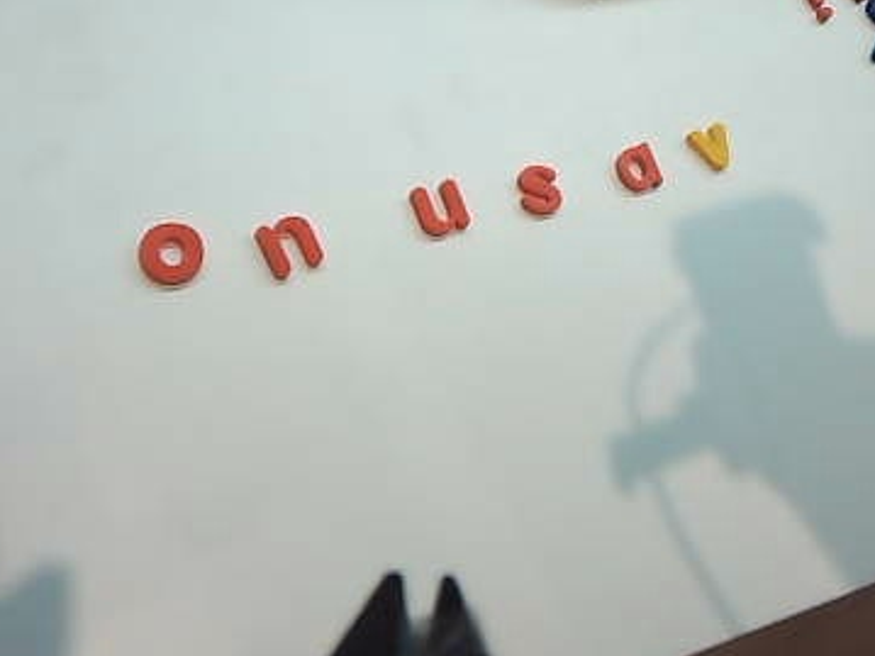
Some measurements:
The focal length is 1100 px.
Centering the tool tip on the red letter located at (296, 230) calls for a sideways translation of 9 cm left.
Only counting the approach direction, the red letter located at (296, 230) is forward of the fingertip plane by 33 cm.
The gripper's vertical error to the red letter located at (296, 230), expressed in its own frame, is 17 cm down.
